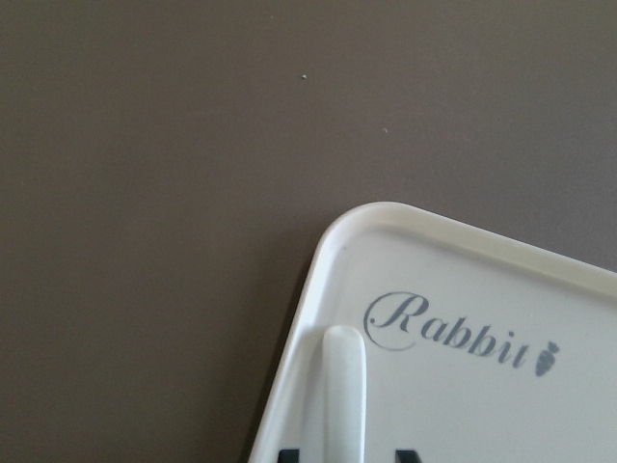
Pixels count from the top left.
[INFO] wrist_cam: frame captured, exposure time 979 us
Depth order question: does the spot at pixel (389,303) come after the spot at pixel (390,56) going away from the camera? no
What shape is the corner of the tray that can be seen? Rounded
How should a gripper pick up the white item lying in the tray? Pinch it gently across its narrow sides
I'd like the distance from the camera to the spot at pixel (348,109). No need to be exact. 233 mm
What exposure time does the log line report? The log line reports an exposure time of 979 us.
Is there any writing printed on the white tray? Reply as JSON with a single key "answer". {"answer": "yes"}
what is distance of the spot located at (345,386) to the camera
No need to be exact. 174 mm
